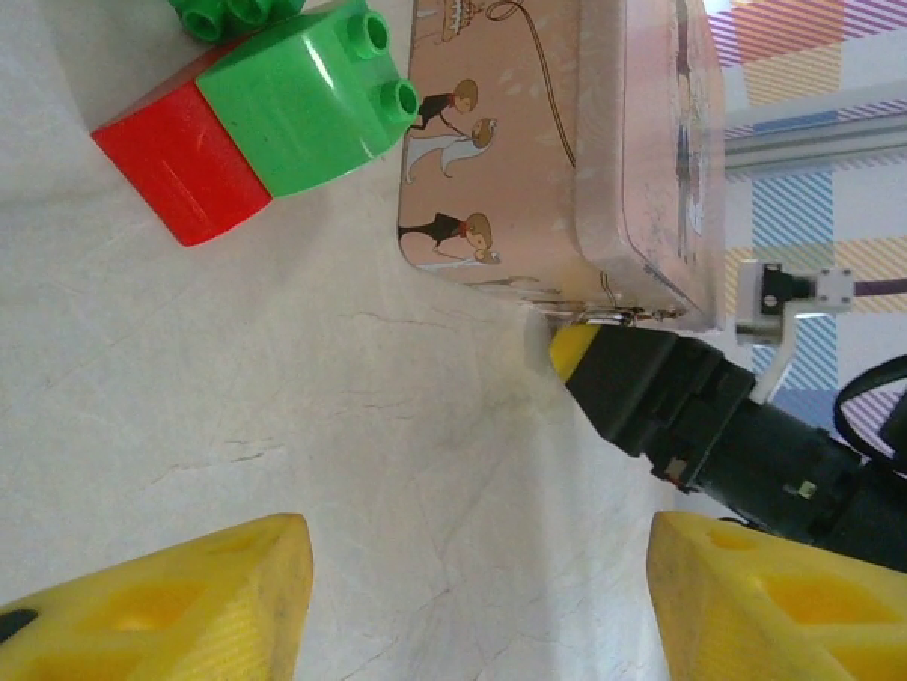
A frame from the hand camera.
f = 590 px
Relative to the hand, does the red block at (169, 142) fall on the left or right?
Should be left.

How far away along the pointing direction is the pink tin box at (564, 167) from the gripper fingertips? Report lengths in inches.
4.8 in forward.

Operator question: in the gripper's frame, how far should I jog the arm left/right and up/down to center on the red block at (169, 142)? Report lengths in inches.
Move the gripper 2.7 in left and 2.0 in up.

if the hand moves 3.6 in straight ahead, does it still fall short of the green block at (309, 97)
No.

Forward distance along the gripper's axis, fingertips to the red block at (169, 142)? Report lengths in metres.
That'd be 0.066 m.

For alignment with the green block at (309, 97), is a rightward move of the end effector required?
No.

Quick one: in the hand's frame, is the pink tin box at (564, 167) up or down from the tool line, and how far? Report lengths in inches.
Go 1.3 in up.

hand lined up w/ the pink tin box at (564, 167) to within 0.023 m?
No.

